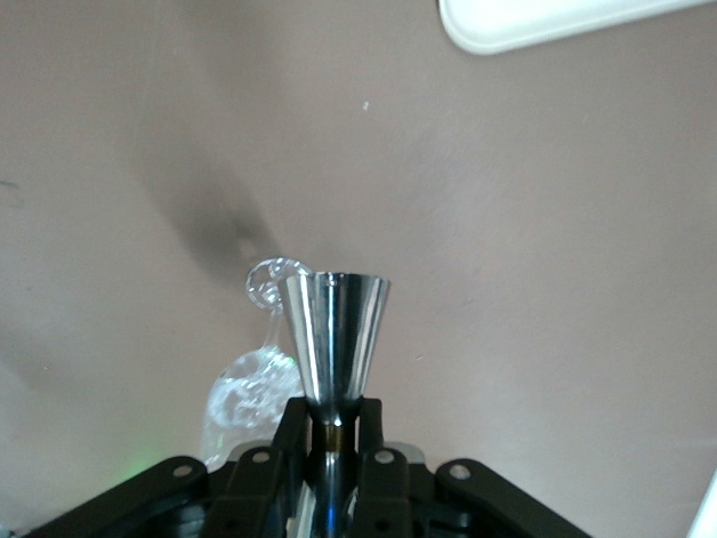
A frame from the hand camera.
distance camera the steel jigger at pixel [335, 338]
Use millimeters. 142
Give the depth of pixel [619, 163] relative to the camera. Use millimeters. 359
Is pixel [434, 363] more remote from the camera than pixel [45, 55]? Yes.
Is pixel [41, 449] more remote from the camera than pixel [448, 39]? Yes.
